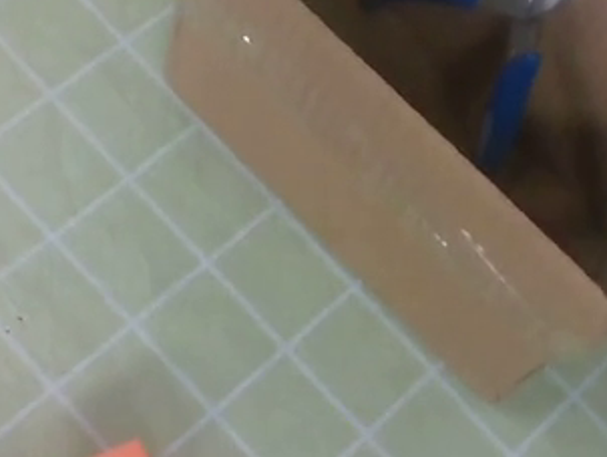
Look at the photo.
- sensor-to-pixel x=246, y=258 distance (cm): 50.7
- sensor-to-pixel x=167, y=254 distance (cm): 50.1
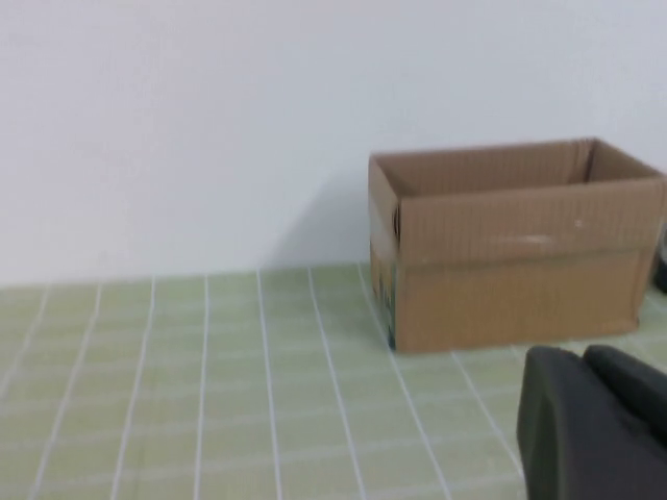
- sensor-to-pixel x=307, y=155 distance (cm): 57.4
- sensor-to-pixel x=70, y=415 distance (cm): 44.9
